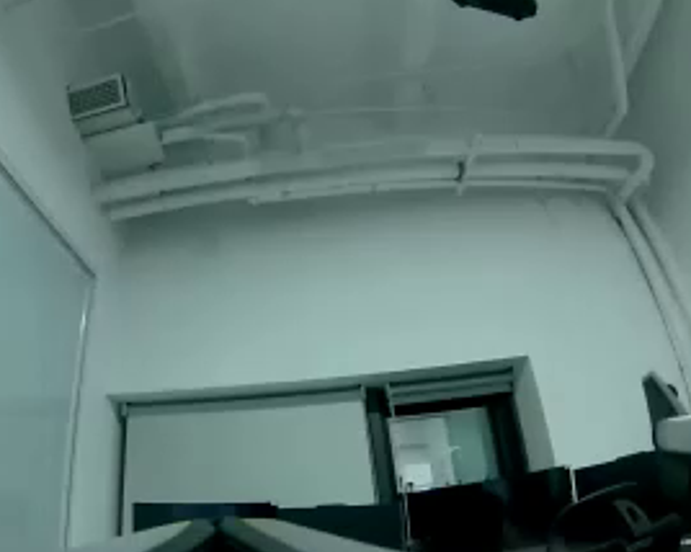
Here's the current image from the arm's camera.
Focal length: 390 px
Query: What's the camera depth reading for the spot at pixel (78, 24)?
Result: 1.71 m
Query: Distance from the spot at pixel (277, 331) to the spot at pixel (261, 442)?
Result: 0.56 m
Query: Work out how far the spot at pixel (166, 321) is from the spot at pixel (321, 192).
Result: 1.10 m
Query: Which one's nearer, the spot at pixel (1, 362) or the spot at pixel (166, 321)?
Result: the spot at pixel (1, 362)
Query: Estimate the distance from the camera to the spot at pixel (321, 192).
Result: 2.18 m
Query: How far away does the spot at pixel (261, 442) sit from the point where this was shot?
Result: 1.76 m
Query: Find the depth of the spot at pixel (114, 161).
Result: 1.90 m
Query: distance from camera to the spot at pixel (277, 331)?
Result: 1.94 m
